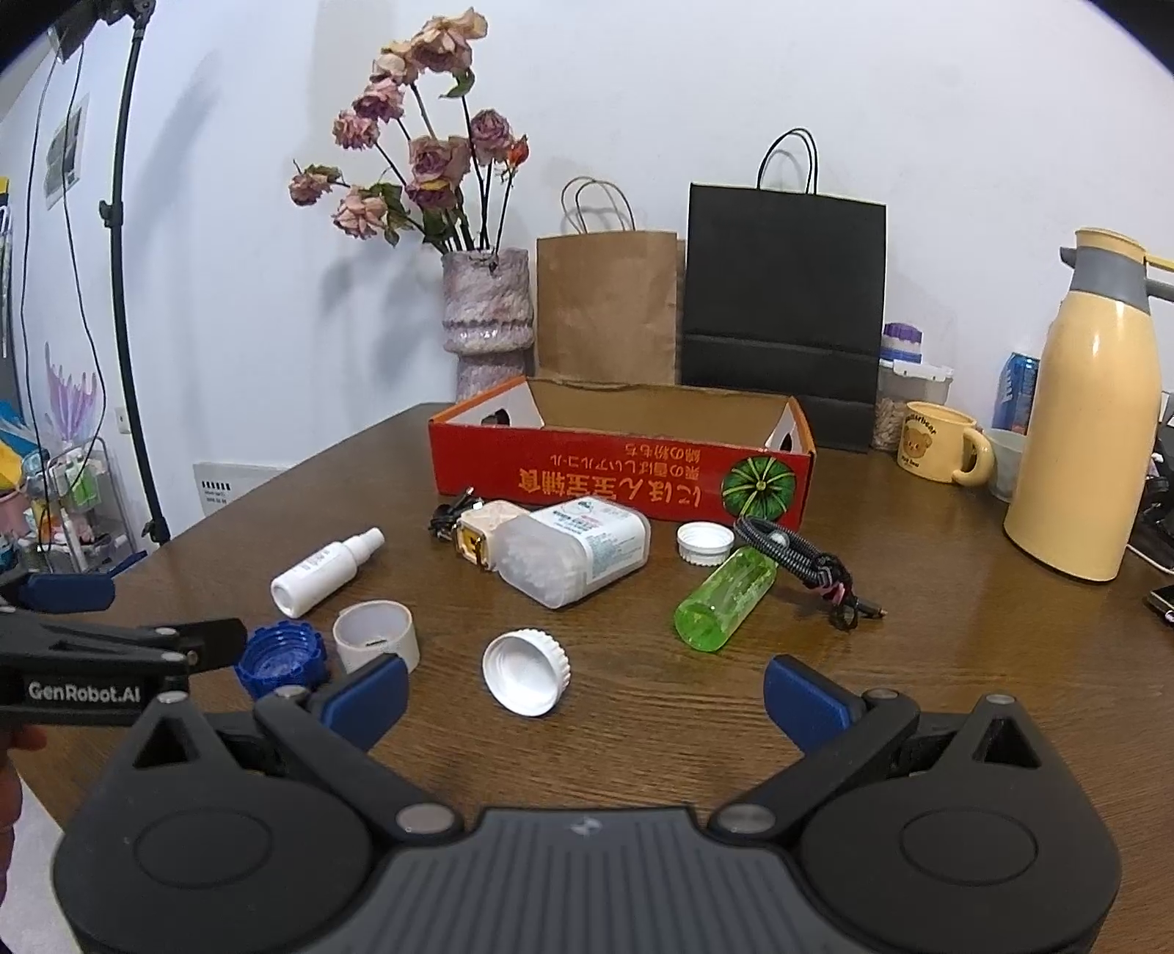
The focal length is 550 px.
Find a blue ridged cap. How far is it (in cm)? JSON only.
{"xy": [283, 654], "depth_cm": 26.4}
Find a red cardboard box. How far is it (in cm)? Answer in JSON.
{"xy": [670, 452], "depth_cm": 42.1}
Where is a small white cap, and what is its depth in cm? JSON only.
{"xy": [523, 664], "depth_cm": 25.7}
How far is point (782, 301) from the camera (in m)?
0.604
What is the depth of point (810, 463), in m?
0.396
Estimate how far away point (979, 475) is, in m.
0.505
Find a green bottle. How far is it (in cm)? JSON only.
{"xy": [723, 601], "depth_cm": 29.2}
